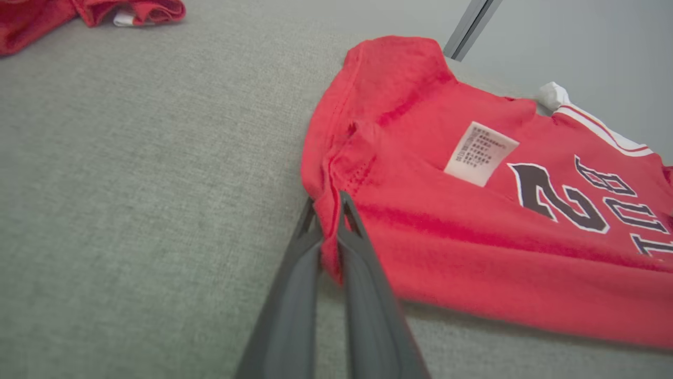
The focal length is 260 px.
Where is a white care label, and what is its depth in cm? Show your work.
Location: (485, 148)
Endpoints: (468, 181), (495, 130)
Span in pixels = √((495 − 468)² + (181 − 130)²) = 58 px
True span ≈ 3.3 cm
Distance = focal length × true span / span in pixels = 260 × 3.3 / 58 = 14.8 cm
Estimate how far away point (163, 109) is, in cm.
14.6
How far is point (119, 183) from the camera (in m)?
0.12
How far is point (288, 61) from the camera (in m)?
0.21
